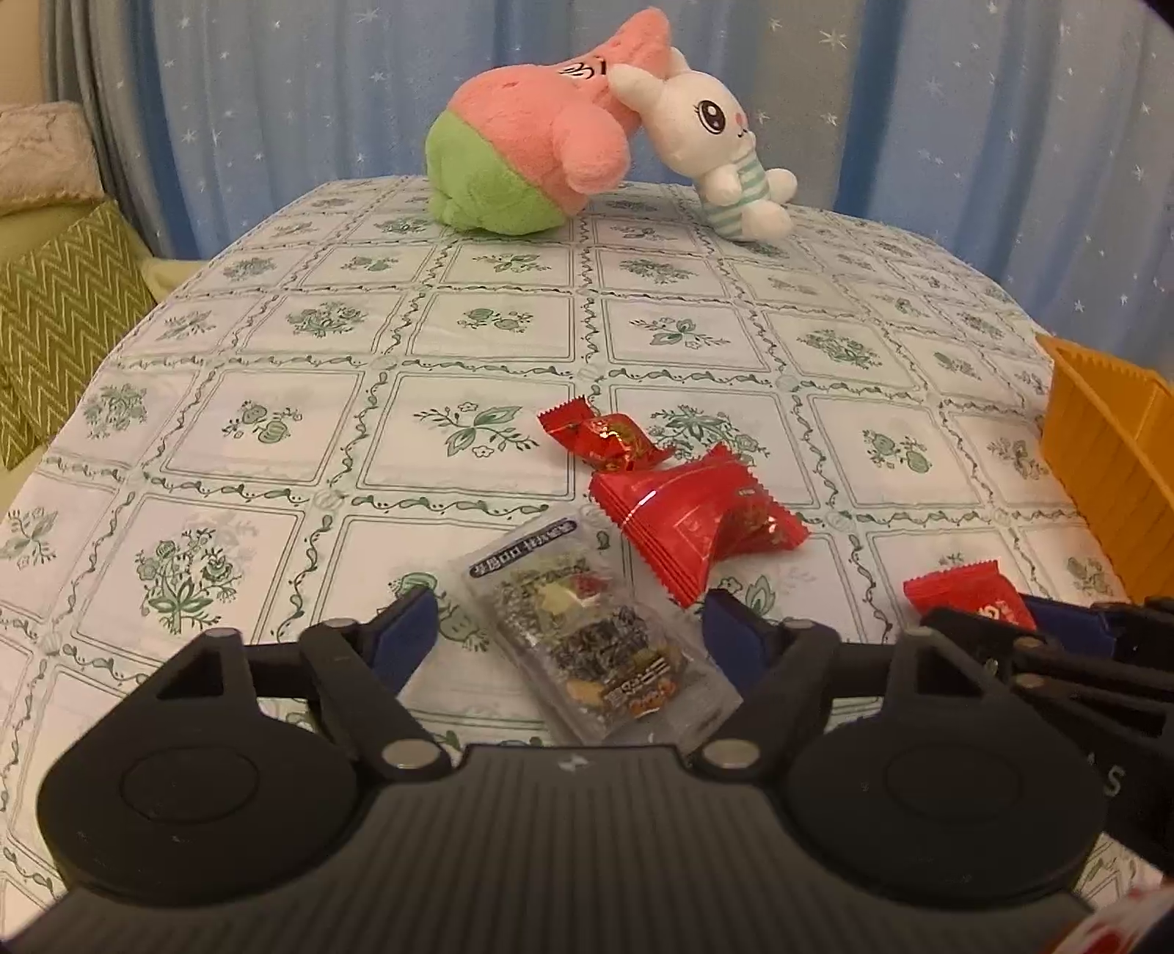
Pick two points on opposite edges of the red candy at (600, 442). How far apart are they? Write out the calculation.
Actual span: about 2.2 cm
Endpoints: (587, 463), (619, 414)
Span in the image = sqrt((619 - 587)^2 + (463 - 414)^2) = 59 px
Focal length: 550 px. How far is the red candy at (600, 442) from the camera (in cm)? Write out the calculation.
Depth = focal length * actual span / span in the image = 550 * 2.2 / 59 = 20.5 cm
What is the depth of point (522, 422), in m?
0.230
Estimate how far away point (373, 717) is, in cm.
6.7
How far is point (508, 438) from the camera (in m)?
0.222
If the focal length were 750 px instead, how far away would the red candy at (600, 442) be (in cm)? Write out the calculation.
Depth = focal length * actual span / span in the image = 750 * 2.2 / 59 = 28.0 cm
